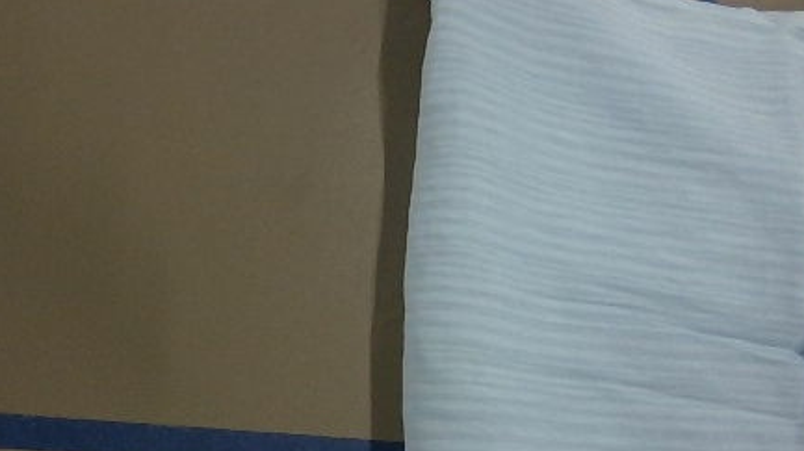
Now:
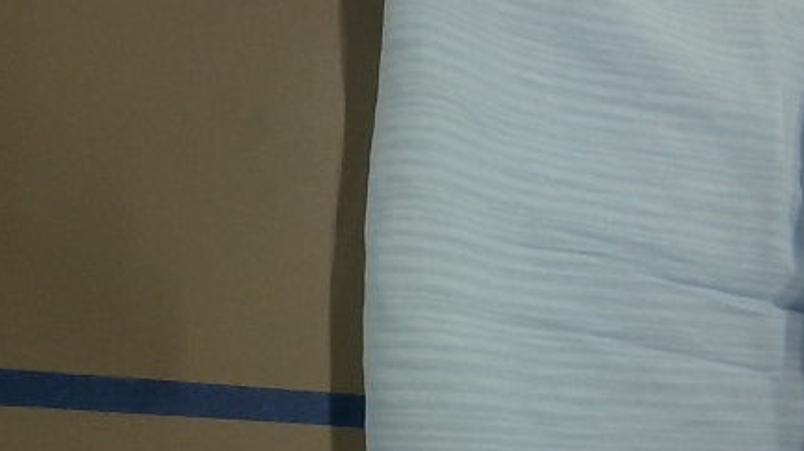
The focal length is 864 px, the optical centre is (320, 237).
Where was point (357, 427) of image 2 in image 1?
out of view
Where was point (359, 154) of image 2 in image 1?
[398, 212]
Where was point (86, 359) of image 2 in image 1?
[145, 409]
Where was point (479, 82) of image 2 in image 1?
[513, 142]
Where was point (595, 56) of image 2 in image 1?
[623, 114]
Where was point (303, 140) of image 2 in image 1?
[346, 199]
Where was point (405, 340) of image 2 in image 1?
[444, 392]
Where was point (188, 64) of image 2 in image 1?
[239, 128]
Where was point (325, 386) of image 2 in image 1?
[366, 434]
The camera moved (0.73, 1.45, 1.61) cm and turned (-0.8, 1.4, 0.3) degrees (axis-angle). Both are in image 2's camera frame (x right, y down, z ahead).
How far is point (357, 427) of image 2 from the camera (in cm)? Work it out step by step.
In image 1: out of view, so can't triangulate
Estimated depth ≈ 26.3 cm
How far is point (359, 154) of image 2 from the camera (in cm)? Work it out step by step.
In image 1: (398, 212)
Lens distortion: small
Without the rotation = (398, 212) rotated by (0.8, -1.4, -0.3) degrees = (377, 200)
Shift in y = 200 − 154 = 46 px
Pixels from centre = 200 − 237 = -37 px
Depth = (focal length × move down − pixels from centre × move ahead) ÷ shift = (864 × 1.45 − (-37) × 1.61) ÷ 46 = (1252.8 − (-59.57)) ÷ 46 = 1312.37 ÷ 46 = 28.5 cm
